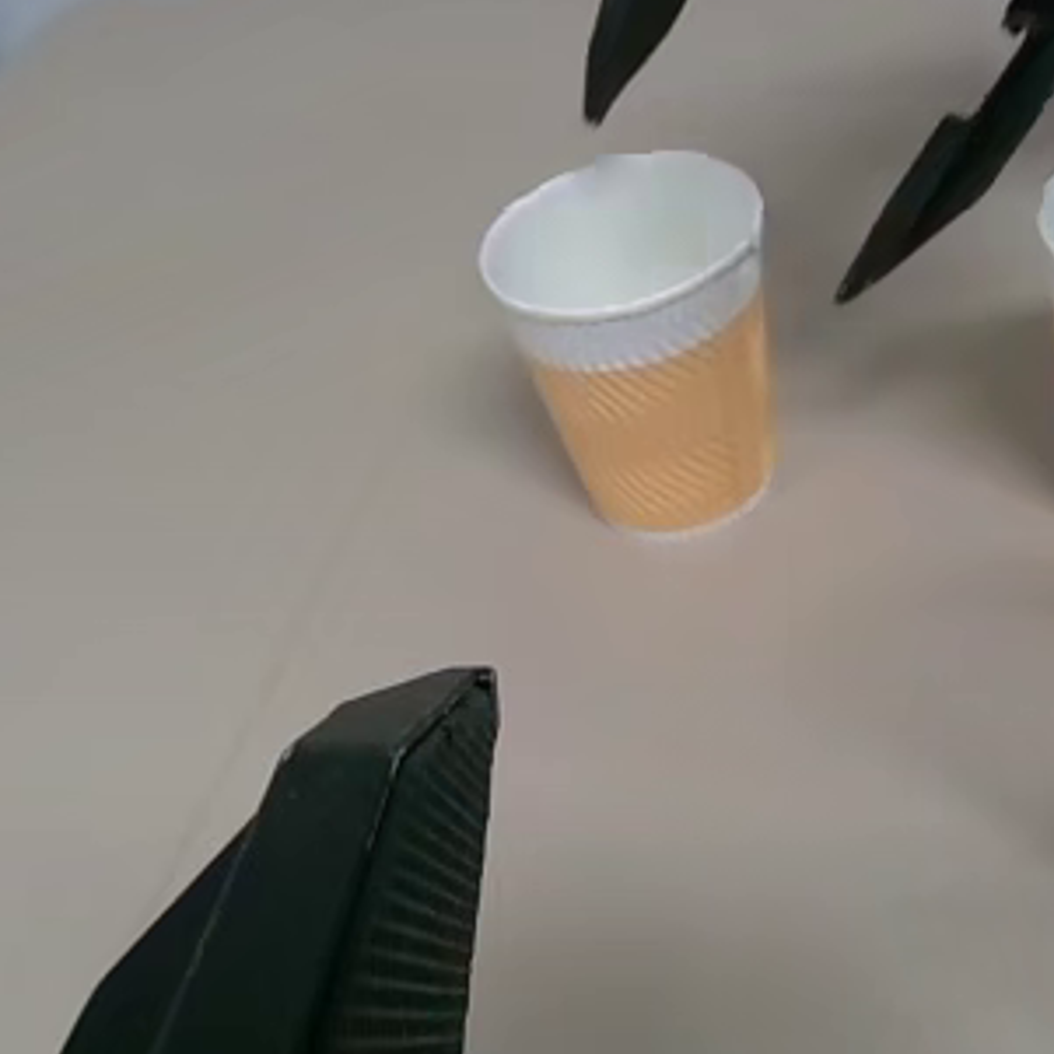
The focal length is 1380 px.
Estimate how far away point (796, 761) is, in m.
0.33
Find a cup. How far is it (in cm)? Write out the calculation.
Pixel: (625, 267)
Opposite edges: (617, 160), (636, 530)
Apparent size = sqrt((636 - 617)^2 + (530 - 160)^2) = 370 px
Real size ≈ 10.2 cm
Distance from the camera = focal length * real size / apparent size = 1380 * 10.2 / 370 = 38.0 cm
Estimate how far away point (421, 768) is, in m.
0.08
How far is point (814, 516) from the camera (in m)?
0.39
